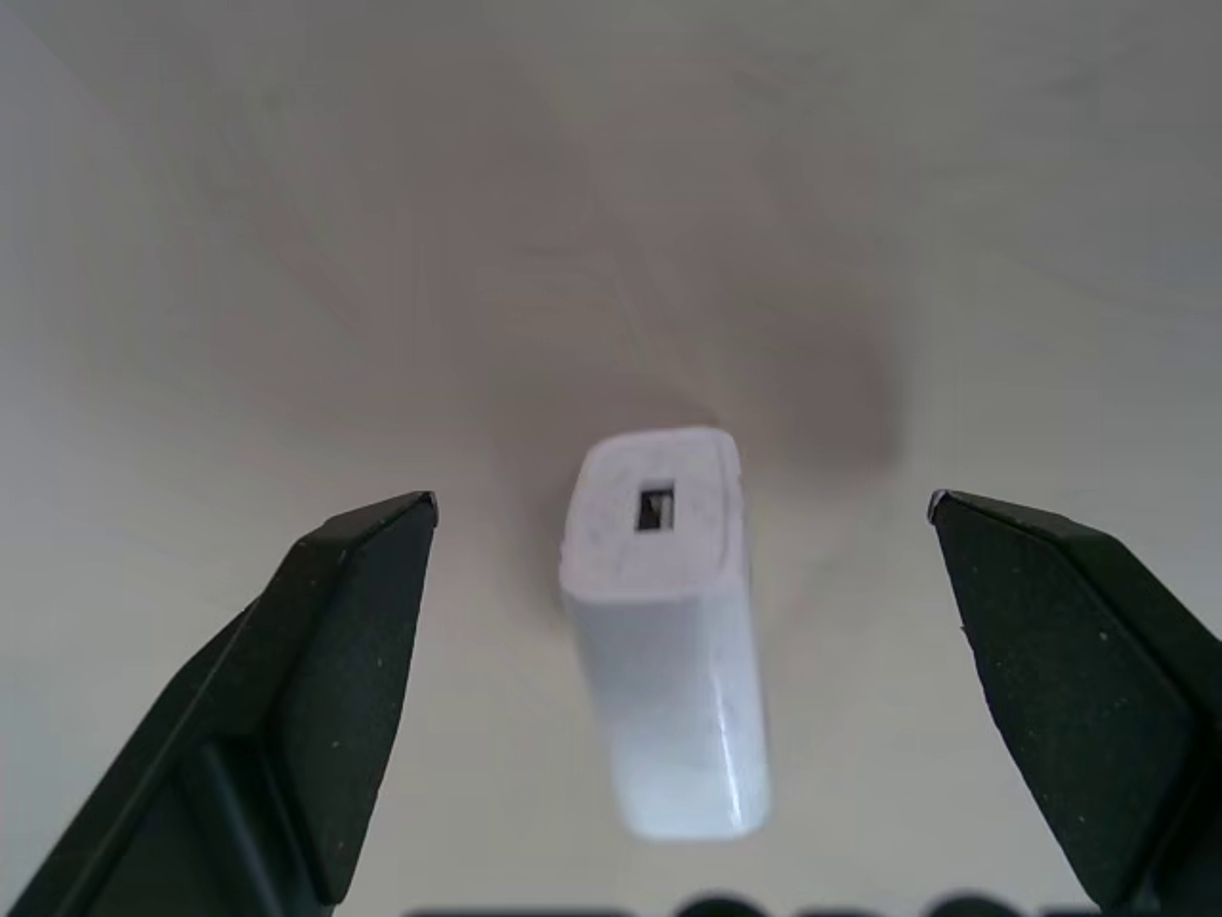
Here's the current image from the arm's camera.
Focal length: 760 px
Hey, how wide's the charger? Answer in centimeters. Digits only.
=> 2.3
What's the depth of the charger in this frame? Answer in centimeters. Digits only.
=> 9.5
